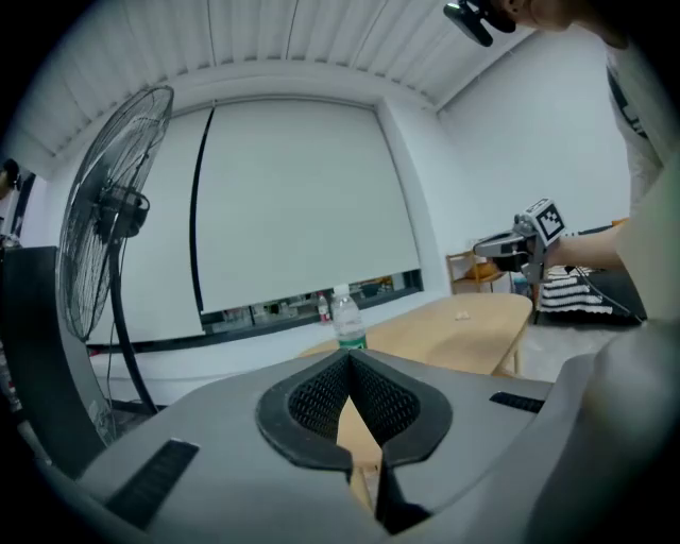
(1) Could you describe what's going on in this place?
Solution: The view looks over a gripper into a white-walled room with a light wooden table, a clear bottle, a large fan and pale blinds over the window. On the right, a person is holding out a device with a black-and-white square marker on it.
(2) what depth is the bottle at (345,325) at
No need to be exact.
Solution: 309 millimetres
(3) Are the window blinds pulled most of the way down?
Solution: Yes, the blinds cover most of the window.
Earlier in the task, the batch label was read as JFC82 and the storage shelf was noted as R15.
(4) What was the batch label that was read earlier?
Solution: It was JFC82.
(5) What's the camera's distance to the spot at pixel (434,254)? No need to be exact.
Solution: 1274 millimetres
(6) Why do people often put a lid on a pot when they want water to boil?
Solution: A lid traps the heat, so the water boils sooner.
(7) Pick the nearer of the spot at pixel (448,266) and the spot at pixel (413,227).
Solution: the spot at pixel (448,266)
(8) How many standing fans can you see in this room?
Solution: There is one standing fan.
